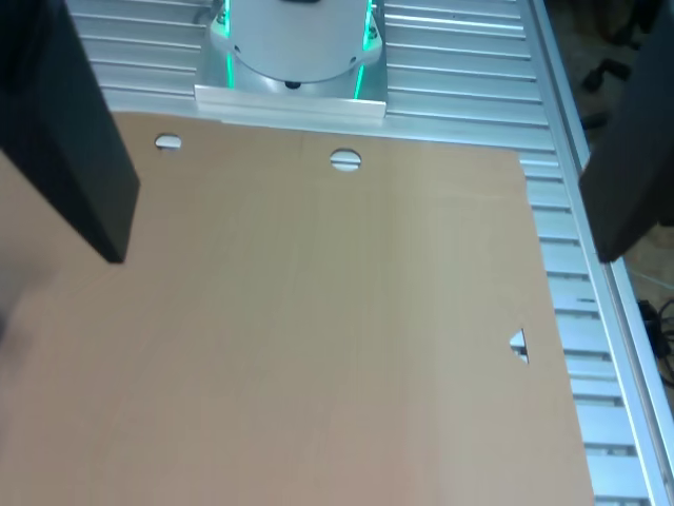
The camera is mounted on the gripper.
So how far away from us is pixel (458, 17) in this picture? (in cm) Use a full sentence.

Relative to the camera, pixel (458, 17) sits at a depth of 82 cm.

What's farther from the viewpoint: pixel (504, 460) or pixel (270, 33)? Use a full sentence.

Between pixel (270, 33) and pixel (504, 460), the one that lies farther from the camera is pixel (270, 33).

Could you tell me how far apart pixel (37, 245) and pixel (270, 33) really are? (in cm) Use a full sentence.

The distance separating pixel (37, 245) and pixel (270, 33) is roughly 31 cm.

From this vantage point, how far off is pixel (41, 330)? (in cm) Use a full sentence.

The z-distance from the camera to pixel (41, 330) is 48 cm.

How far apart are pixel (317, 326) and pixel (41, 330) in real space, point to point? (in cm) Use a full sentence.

The distance separating pixel (317, 326) and pixel (41, 330) is roughly 20 cm.

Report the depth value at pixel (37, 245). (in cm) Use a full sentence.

The z-distance from the camera to pixel (37, 245) is 53 cm.

